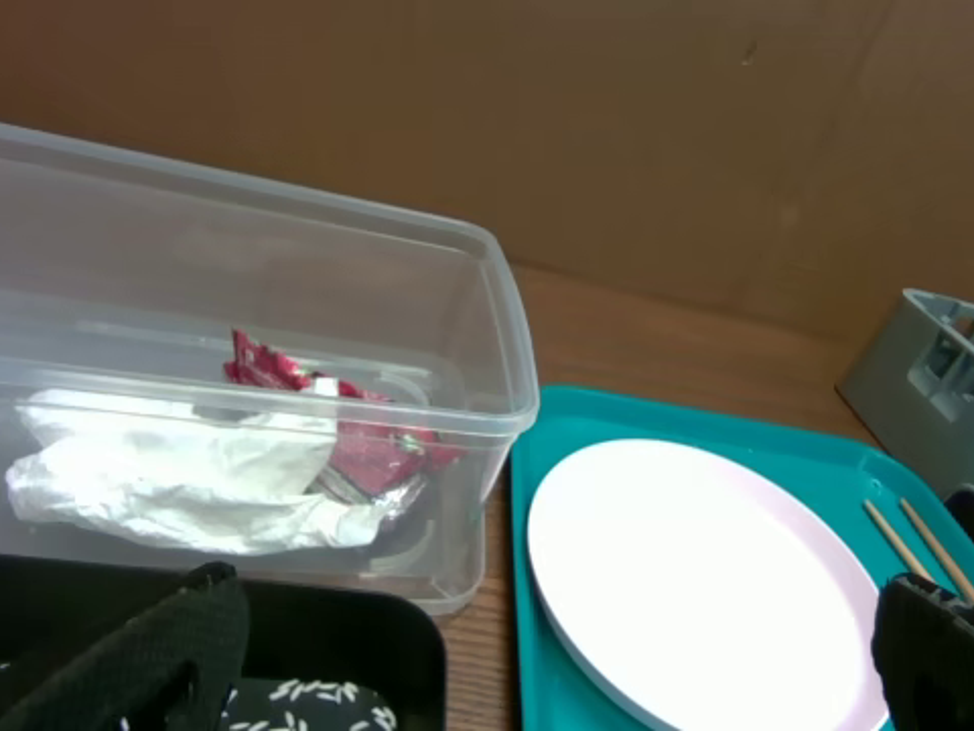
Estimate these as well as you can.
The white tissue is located 0.214 metres from the end effector's fingertips.
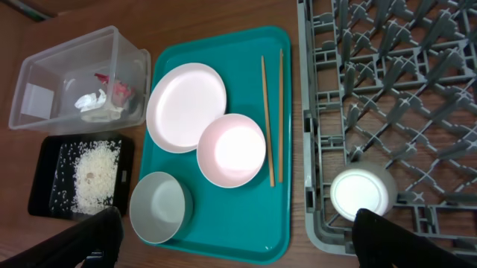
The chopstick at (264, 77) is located 0.374 metres from the end effector's fingertips.
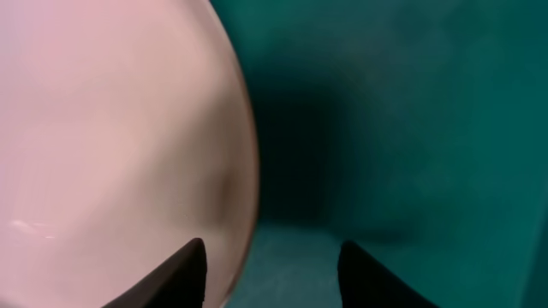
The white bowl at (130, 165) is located 0.065 metres from the end effector's fingertips.
